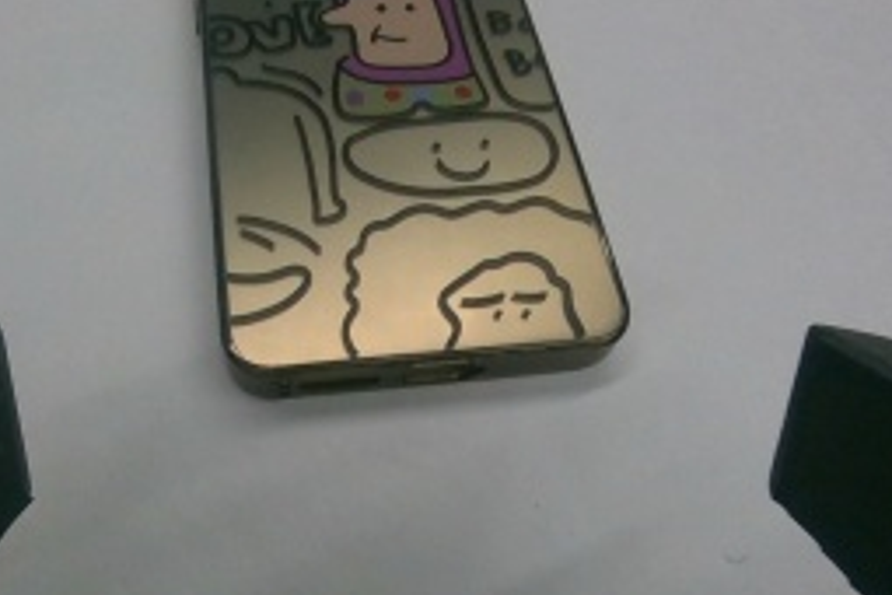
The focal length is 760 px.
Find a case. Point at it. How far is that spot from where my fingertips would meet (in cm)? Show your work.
Where the fingertips would meet: at (398, 363), depth ≈ 10.8 cm
Case: at (414, 222), depth ≈ 15.5 cm
Forward = object depth − fingertip depth = 15.5 − 10.8 = 4.7 cm
Right of the fingertips ≈ 0.5 cm
Down from the fingertips ≈ -3.1 cm
Distance = √(forward² + right² + down²) = √(4.7² + 0.5² + (-3.1)²) = 5.7 cm
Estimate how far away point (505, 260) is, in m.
0.152
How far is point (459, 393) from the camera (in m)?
0.150
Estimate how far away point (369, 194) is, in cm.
15.7
